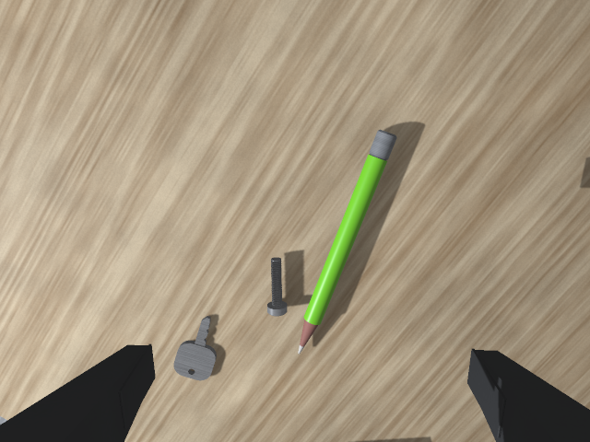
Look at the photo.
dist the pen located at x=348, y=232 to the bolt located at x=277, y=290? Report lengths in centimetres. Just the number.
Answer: 5.1
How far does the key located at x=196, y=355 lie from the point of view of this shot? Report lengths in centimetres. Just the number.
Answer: 25.2
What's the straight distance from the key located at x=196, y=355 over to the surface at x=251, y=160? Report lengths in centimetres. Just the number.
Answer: 12.1
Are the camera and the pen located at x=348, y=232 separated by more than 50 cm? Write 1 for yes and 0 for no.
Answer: 0
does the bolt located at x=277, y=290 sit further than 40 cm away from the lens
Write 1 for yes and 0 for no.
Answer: 0
